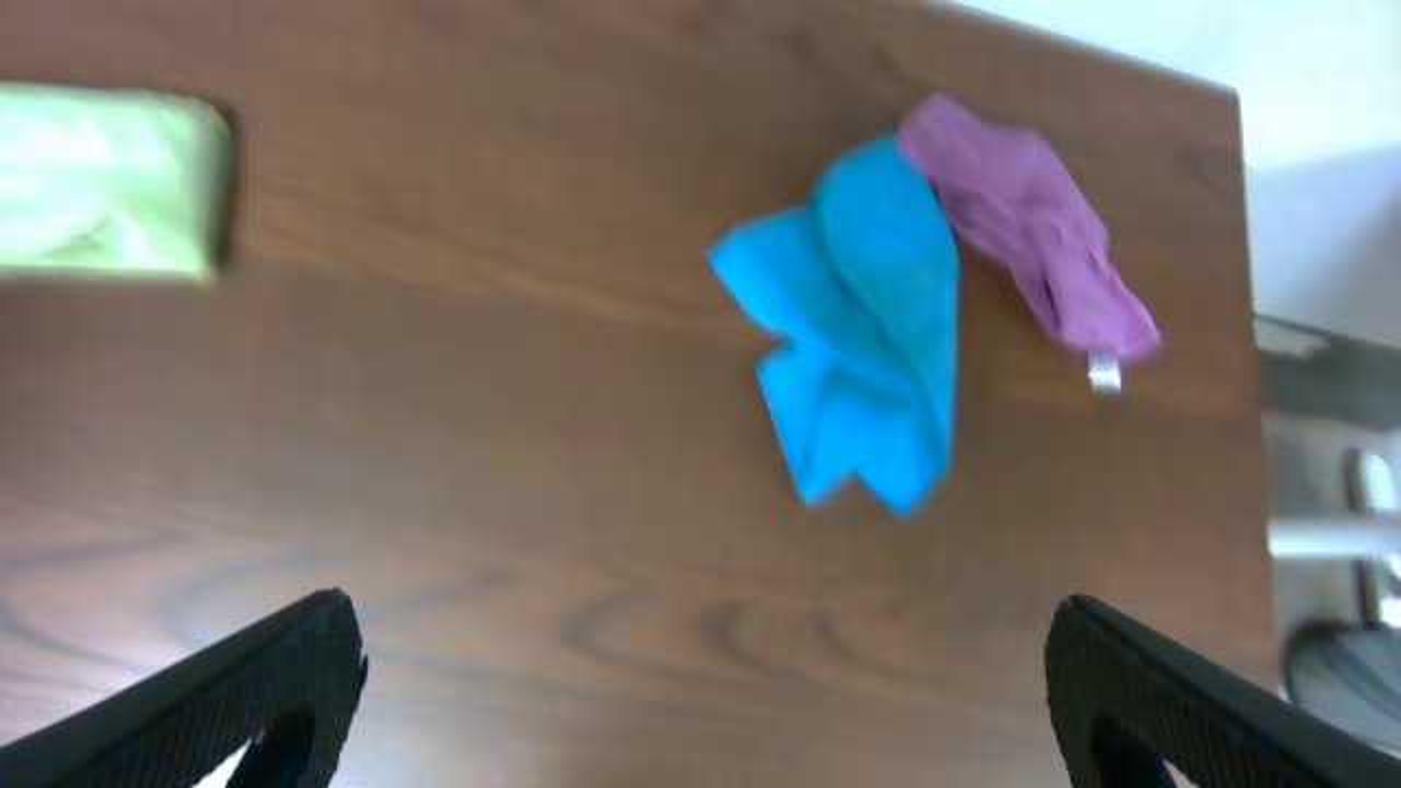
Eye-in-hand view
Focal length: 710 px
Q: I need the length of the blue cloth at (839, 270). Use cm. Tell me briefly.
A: That's around 24.0 centimetres.
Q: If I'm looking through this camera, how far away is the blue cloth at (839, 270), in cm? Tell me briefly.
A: Estimated at 53.2 centimetres.
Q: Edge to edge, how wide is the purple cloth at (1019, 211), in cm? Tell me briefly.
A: I'd put it at 8.0 centimetres.
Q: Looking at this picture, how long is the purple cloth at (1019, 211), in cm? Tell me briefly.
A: About 25.9 centimetres, I think.
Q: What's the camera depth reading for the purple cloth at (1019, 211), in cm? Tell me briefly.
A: It's about 53.2 centimetres away.
